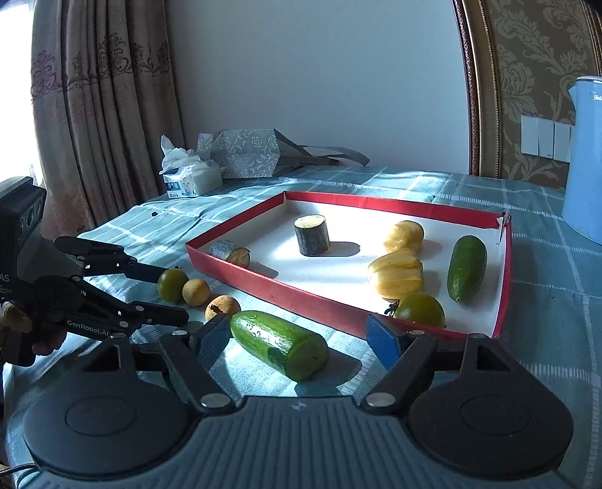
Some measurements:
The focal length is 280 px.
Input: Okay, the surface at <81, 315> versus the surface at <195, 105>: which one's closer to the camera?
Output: Comparing how far the surface at <81, 315> and the surface at <195, 105> are from the camera, the nearer is the surface at <81, 315>.
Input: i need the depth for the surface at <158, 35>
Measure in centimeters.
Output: The surface at <158, 35> has a depth from the camera of 94.1 centimetres.
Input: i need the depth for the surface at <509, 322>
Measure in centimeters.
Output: The range from the camera to the surface at <509, 322> is 16.7 centimetres.
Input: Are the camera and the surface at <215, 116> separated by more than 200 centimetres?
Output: No.
